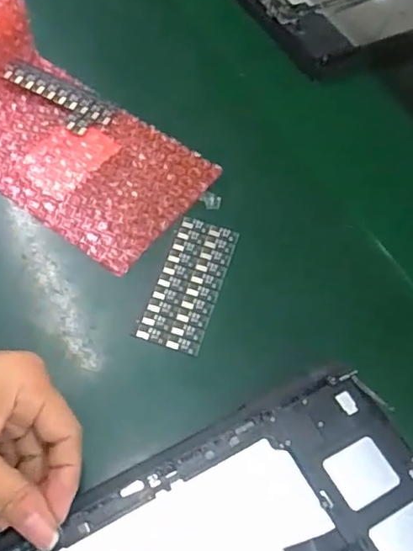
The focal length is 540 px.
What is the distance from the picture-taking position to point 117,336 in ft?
1.104

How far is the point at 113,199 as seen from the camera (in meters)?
0.383

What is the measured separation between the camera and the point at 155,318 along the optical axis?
1.125ft

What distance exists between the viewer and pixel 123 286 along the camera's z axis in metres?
0.354

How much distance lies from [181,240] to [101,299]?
70 millimetres

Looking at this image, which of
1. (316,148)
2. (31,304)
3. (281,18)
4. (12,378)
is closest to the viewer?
(12,378)

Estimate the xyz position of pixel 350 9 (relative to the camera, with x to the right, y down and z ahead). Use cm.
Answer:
(12.8, -24.0, 52.1)

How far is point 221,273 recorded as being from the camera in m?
0.367

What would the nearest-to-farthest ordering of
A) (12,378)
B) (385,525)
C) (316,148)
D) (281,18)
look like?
(12,378) < (385,525) < (316,148) < (281,18)

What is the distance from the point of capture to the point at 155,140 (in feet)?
1.355

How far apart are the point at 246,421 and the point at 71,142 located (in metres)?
0.241

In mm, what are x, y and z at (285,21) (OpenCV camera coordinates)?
(67, -220, 493)

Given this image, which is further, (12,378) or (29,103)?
(29,103)

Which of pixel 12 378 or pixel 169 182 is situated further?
pixel 169 182

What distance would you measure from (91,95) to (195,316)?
202mm

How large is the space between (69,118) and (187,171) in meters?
0.102

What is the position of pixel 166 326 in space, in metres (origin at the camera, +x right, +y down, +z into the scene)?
(-0.026, 0.033, 0.342)

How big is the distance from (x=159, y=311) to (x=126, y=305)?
0.071 feet

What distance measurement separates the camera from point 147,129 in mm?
416

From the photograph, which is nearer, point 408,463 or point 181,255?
point 408,463

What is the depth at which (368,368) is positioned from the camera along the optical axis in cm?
33.4

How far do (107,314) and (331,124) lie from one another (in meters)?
0.246

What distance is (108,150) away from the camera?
0.404m
